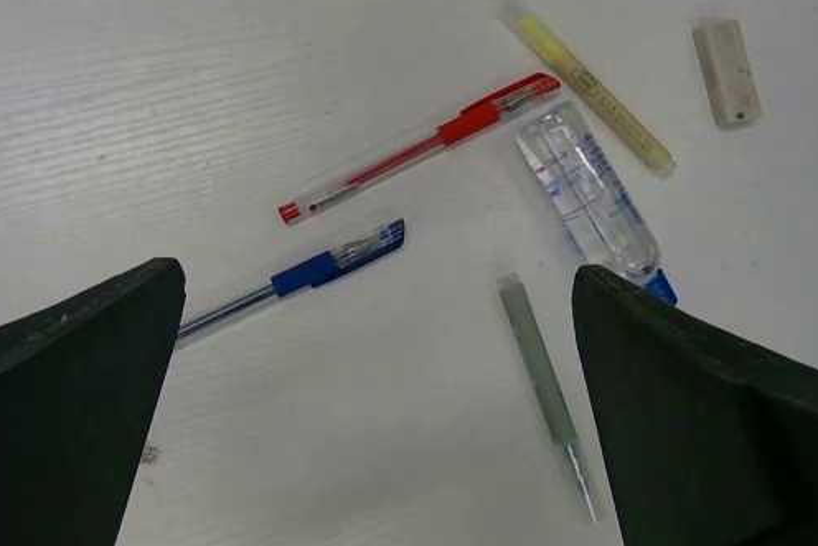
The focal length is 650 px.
I'd like to know the width of the beige eraser. (in millimetres) Use a full sentence.
=> The real width of the beige eraser is roughly 23 millimeters.
What does the beige eraser measure lengthwise (millimetres)? Use a full sentence.
=> Judging from the image, the beige eraser is about 58 millimeters long.
Tell me how far it is between the red pen located at x=419, y=145 and the grey pencil located at x=545, y=381. (in millimetres) Use a full sentence.
=> The Euclidean distance from the red pen located at x=419, y=145 to the grey pencil measures 124 millimeters.
distance camera the red pen located at x=419, y=145
(in millimetres) Use a full sentence.
=> The red pen located at x=419, y=145 has a depth from the camera of 302 millimeters.
I want to know how far the beige eraser is from the camera. (in millimetres) Use a full sentence.
=> The beige eraser sits 329 millimeters from the camera.
Please give distance of the blue pen located at x=314, y=274 from the yellow highlighter located at x=589, y=91. (in millimetres) Use a full sentence.
=> The real-world distance between the blue pen located at x=314, y=274 and the yellow highlighter is approximately 161 millimeters.
